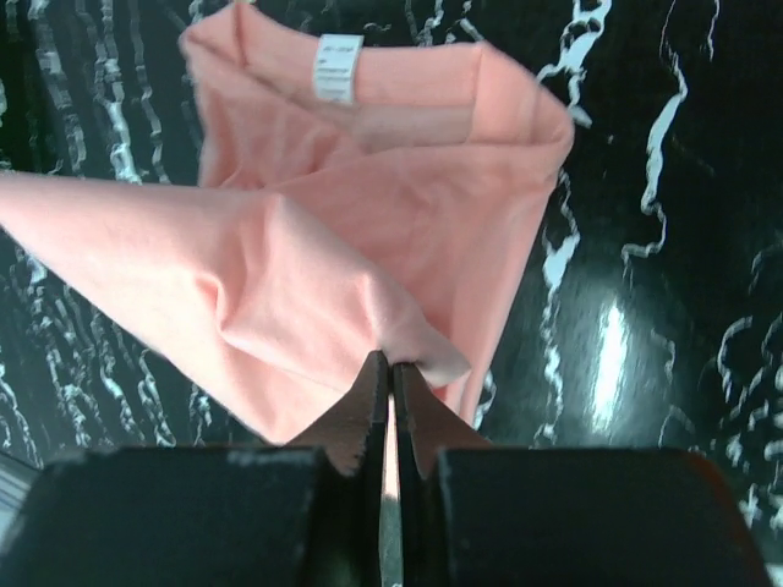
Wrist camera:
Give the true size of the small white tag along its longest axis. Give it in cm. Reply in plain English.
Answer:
around 3.4 cm
